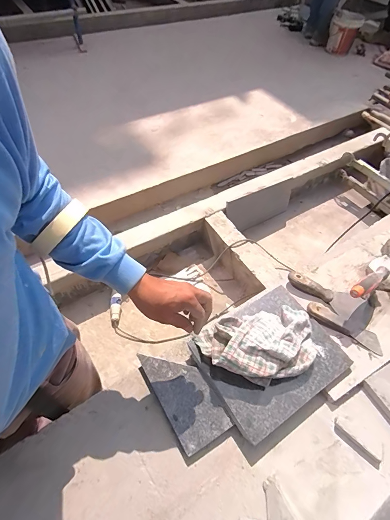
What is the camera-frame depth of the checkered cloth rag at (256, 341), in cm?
57.6
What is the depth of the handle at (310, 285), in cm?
70.3
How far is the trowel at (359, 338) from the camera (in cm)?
65.3
